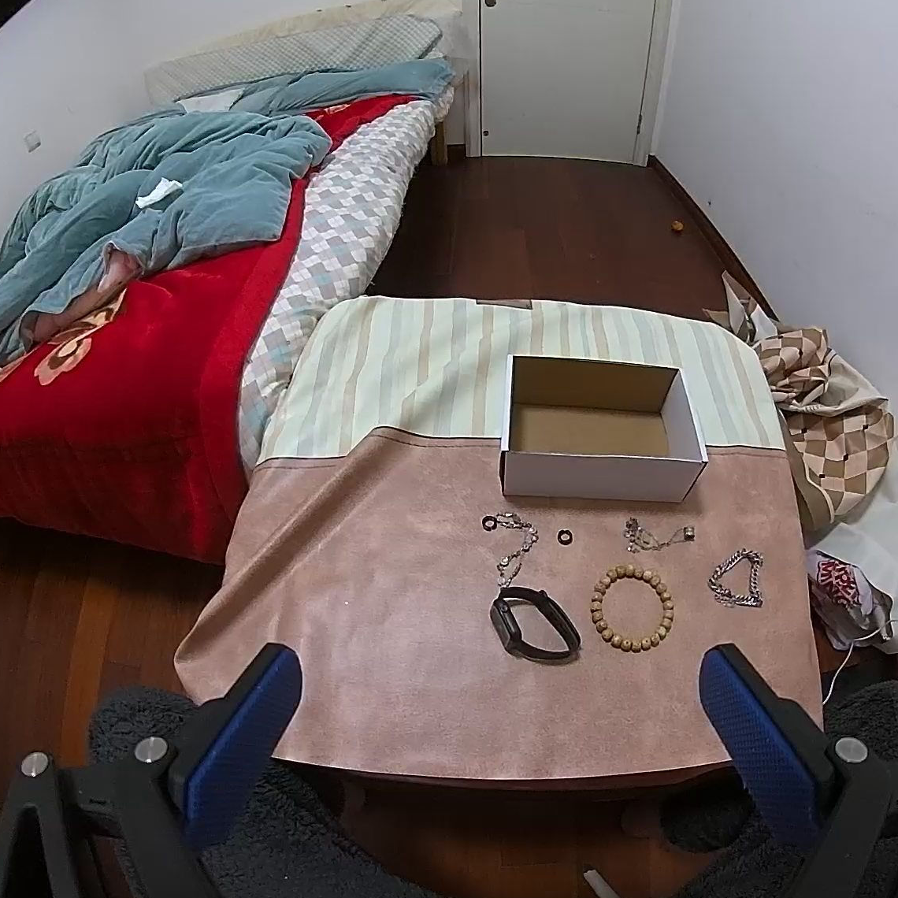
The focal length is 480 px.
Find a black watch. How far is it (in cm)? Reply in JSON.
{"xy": [501, 616], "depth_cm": 37.6}
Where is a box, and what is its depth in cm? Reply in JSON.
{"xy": [610, 431], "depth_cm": 49.2}
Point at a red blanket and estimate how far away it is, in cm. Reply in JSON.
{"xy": [107, 435], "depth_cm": 47.7}
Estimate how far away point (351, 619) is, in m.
0.387
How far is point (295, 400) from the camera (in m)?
0.504
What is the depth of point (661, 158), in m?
1.840
